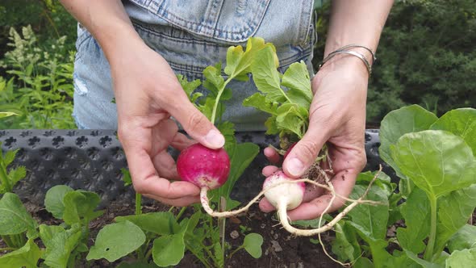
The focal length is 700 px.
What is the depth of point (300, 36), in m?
0.863
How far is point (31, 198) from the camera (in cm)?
86.9
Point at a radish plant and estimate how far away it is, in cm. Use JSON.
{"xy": [281, 125], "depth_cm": 71.4}
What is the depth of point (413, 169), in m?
0.639
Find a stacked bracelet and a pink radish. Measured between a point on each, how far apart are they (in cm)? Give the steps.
Stacked bracelet: pixel (352, 53), depth ≈ 80.3 cm
Pink radish: pixel (204, 169), depth ≈ 69.9 cm
Gap across the image ≈ 21.0 cm
Depth gap = 80.3 - 69.9 = 10.4 cm
Total distance = sqrt(gap across the image^2 + depth gap^2) = sqrt(21.0^2 + 10.4^2) = 23.4 cm
